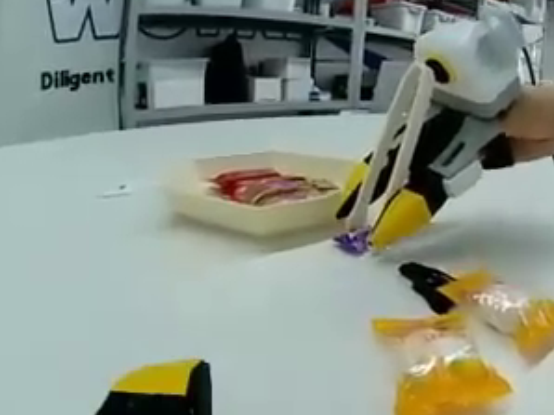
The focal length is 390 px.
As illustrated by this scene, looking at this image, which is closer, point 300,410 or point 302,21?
point 300,410

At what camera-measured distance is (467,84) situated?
0.812 ft

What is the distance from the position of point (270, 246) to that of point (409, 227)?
111 mm

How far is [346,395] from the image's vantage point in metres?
0.158

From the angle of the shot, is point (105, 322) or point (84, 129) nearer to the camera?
point (105, 322)

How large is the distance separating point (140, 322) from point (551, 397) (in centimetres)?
21.9

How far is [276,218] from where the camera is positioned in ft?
1.013

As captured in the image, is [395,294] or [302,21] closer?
[395,294]

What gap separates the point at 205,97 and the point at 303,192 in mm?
2216

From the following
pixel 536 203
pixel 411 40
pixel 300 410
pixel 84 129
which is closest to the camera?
pixel 300 410

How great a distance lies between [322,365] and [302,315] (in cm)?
4.4

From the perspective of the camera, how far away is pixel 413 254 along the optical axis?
0.290 metres

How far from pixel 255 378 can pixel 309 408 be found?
0.031 m

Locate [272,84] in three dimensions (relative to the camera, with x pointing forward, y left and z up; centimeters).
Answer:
(259.0, 5.8, 82.2)

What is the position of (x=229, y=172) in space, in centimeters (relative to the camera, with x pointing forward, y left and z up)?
(47.1, 5.8, 4.1)

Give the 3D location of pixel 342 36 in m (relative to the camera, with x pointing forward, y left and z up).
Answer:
(2.813, -0.454, 1.321)

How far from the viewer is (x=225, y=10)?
6.370 ft

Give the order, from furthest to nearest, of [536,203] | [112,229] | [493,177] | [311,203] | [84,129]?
[84,129] → [493,177] → [536,203] → [112,229] → [311,203]

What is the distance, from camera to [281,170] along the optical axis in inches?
19.11

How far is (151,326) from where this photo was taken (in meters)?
0.212

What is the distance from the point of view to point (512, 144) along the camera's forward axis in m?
0.297

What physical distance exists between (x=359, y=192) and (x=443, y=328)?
0.469 feet

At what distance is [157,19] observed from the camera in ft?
6.634
